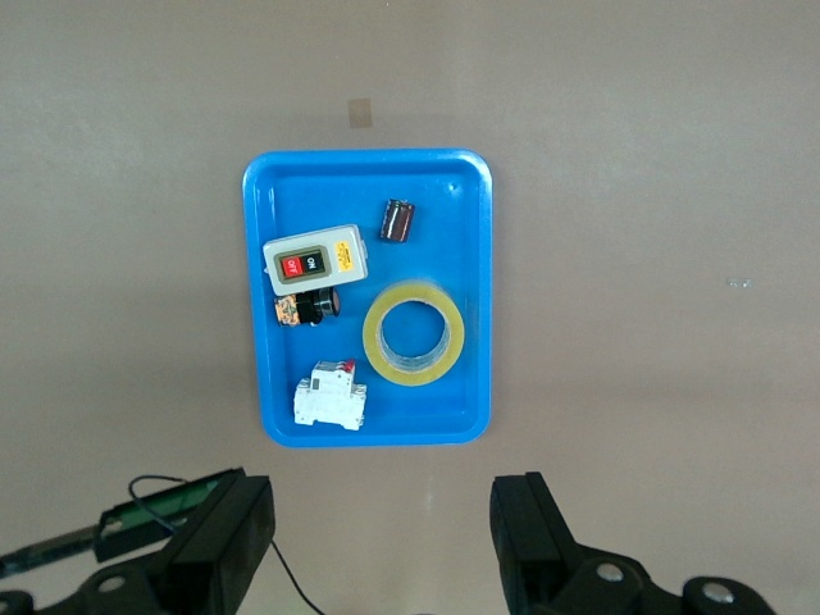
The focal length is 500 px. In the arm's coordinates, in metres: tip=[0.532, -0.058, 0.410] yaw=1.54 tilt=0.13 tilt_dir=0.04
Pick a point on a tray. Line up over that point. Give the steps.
Tray: pixel (256, 320)
Where the gripper would land: (400, 296)
Error right in the image ≈ -0.159 m
Error up in the image ≈ -0.027 m
Image right, in the arm's axes = (cos(yaw), sin(yaw)) = (cos(1.54), sin(1.54)) = (0.031, 1.000)
Image up, in the arm's axes = (-sin(yaw), cos(yaw)) = (-1.000, 0.031)
Move = error right × image right + error up × image up = -0.159 × (0.031, 1.000) + (-0.027) × (-1.000, 0.031) = (0.022, -0.160) m
Target = tip + move = (0.532, -0.058) + (0.022, -0.160) = (0.554, -0.218) m
Length of the move = √(0.022² + (-0.160)²) = 0.162 m
Lined up to begin with (within 0.02 m)? 0.162 ≥ 0.02, so no
